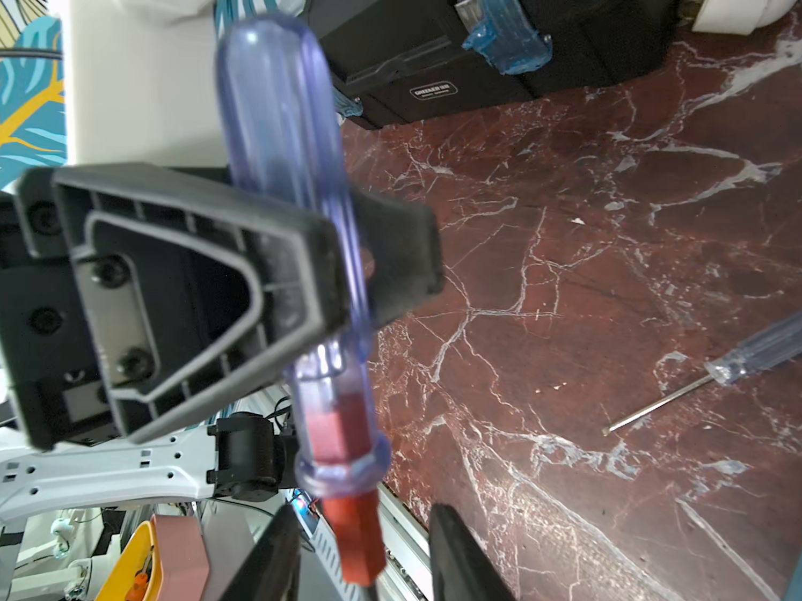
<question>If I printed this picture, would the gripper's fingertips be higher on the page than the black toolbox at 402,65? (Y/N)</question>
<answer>N.</answer>
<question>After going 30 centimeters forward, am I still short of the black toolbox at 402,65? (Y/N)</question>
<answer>Y</answer>
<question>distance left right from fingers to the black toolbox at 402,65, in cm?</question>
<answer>Around 3.9 centimeters to the right.</answer>
